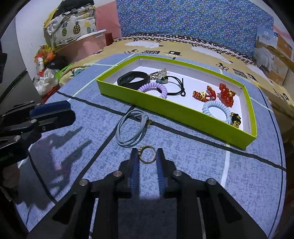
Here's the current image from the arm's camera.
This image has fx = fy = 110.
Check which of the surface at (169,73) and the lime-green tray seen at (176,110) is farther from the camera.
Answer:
surface at (169,73)
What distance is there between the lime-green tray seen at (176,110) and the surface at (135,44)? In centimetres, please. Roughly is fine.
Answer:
90
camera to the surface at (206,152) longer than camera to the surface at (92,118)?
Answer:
No
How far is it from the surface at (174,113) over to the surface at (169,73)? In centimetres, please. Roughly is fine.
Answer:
15
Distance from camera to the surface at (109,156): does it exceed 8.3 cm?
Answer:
Yes
